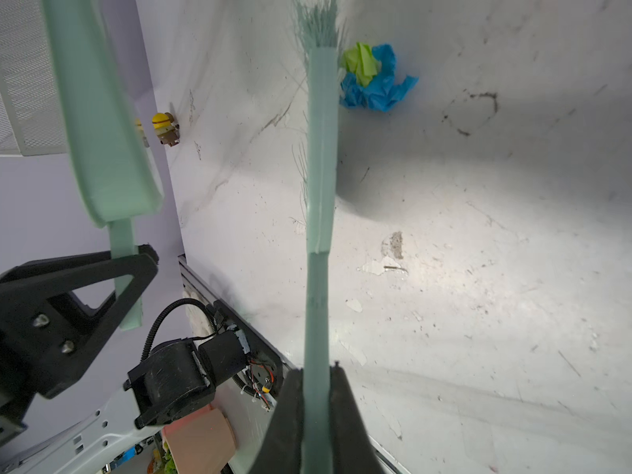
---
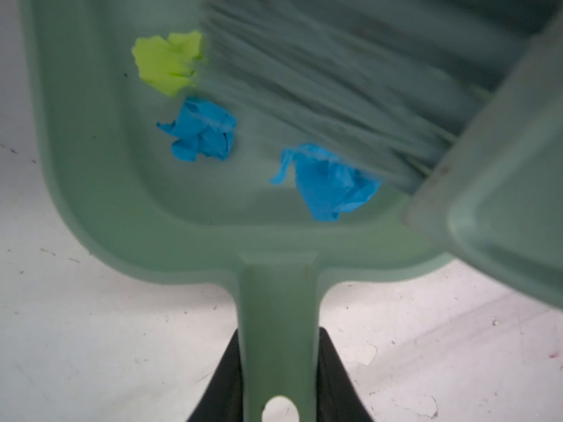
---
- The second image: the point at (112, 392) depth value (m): 0.135
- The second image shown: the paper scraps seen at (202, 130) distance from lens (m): 0.093
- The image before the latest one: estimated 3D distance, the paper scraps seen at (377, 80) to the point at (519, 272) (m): 0.123
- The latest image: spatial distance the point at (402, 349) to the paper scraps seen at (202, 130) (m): 0.142
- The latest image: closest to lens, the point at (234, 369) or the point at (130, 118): point at (234, 369)
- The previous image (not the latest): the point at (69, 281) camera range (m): 0.159
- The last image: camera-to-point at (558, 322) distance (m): 0.125
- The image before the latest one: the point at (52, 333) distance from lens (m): 0.156
